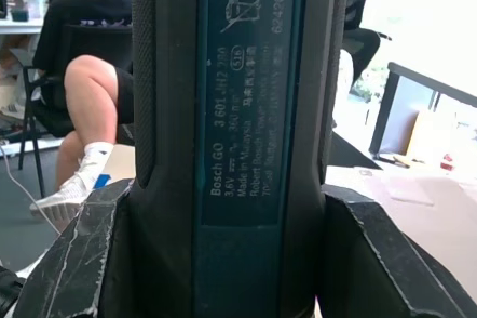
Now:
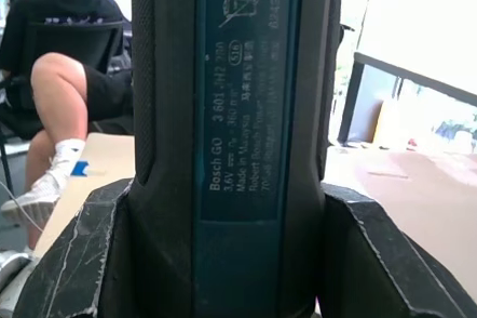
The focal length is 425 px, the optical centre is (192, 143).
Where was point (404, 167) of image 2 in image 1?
[430, 193]
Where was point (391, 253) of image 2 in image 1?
on the gripper
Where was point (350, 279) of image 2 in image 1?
on the gripper
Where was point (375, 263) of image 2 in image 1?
on the gripper
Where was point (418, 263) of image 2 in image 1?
on the gripper
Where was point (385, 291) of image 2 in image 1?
on the gripper
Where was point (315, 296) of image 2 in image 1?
on the gripper
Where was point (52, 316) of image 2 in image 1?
on the gripper
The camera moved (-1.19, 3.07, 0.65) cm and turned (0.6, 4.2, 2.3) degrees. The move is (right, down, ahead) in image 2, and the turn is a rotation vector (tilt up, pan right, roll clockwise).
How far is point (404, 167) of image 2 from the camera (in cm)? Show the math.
In image 1: (430, 193)
Lens distortion: small
Corrected for the turn = (430, 193) rotated by (-0.6, -4.2, -2.3) degrees = (393, 187)
Parallax in y = 187 - 167 = 20 px
Pixels from centre = 187 - 143 = 44 px
Depth = (focal length * move down - pixels from centre * move ahead) / parallax = (425 * 3.07 - 44 * 0.65) / 20 = (1304.75 - 28.6) / 20 = 1276.15 / 20 = 63.8 cm
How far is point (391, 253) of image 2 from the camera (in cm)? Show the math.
In image 1: it moves with the camera, so can't triangulate
Estimated depth: about 6.3 cm
